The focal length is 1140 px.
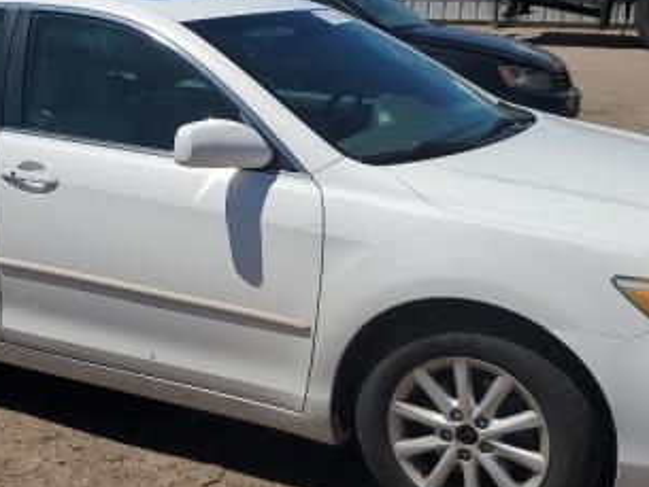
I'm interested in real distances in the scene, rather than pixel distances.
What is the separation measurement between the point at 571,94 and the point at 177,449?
6008mm

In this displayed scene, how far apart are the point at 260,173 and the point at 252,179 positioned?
0.03m

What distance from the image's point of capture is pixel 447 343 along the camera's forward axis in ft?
10.4

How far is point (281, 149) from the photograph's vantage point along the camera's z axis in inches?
134

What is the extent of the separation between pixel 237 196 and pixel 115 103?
2.12 feet

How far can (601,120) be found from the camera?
439 inches

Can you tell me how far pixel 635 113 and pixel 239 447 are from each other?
863 cm

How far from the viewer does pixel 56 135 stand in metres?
3.78

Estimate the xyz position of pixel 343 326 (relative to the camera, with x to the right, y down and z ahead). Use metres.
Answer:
(0.05, 0.24, 3.27)

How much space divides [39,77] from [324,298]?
4.43ft

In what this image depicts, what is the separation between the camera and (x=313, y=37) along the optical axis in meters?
4.14

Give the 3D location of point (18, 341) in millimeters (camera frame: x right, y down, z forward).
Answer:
(-1056, 337, 3891)

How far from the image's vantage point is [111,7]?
3.85m

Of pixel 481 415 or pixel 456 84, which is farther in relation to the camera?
pixel 456 84

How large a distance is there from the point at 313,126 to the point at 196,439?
124cm

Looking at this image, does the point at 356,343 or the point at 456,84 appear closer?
the point at 356,343

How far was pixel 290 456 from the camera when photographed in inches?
154

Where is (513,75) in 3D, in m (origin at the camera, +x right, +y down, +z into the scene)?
(1.47, -1.30, 8.95)

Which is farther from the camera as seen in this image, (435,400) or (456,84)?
(456,84)

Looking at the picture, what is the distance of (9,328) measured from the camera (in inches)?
153

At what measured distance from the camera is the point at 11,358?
3.96 metres
